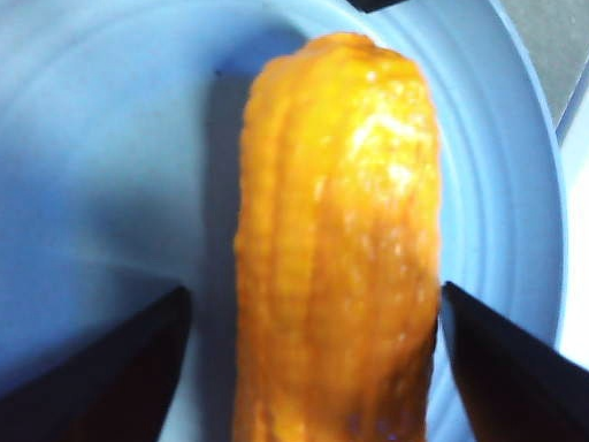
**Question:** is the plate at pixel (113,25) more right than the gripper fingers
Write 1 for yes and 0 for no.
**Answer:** 0

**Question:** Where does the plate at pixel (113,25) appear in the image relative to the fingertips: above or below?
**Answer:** The plate at pixel (113,25) appears above the fingertips in the image.

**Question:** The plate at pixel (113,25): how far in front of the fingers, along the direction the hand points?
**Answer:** Estimated 2.0 centimeters.

